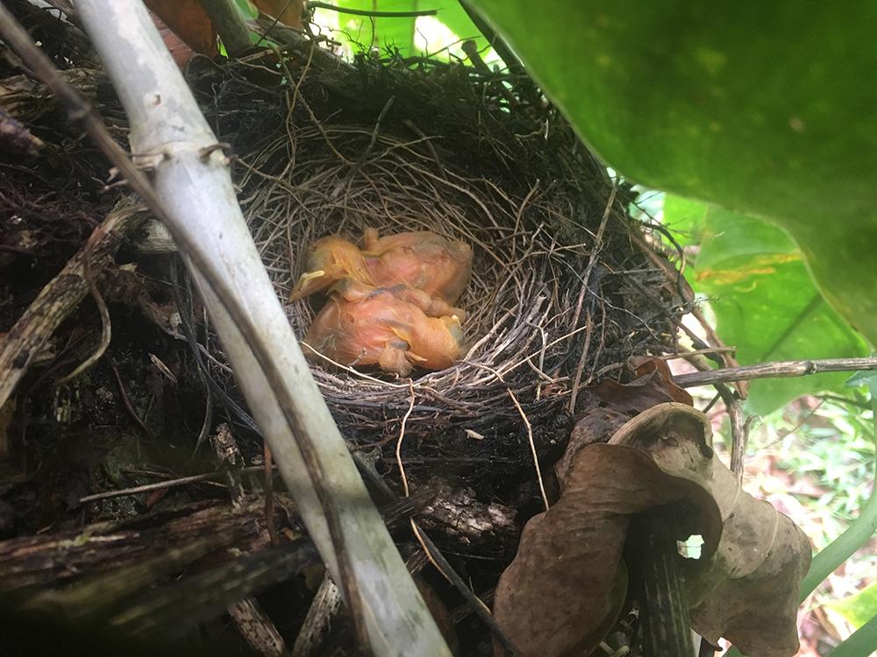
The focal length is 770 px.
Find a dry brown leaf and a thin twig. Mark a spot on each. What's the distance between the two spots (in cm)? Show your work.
Dry brown leaf: at (642, 387), depth ≈ 20.7 cm
Thin twig: at (585, 286), depth ≈ 24.4 cm
Difference in the image plane ≈ 3.1 cm
Depth difference = 24.4 - 20.7 = 3.7 cm
Straight-line distance = √(difference in the image plane² + depth difference²) = √(3.1² + 3.7²) = 4.8 cm
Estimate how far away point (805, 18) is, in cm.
12.0
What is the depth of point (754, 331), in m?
0.272
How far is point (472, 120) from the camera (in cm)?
26.5
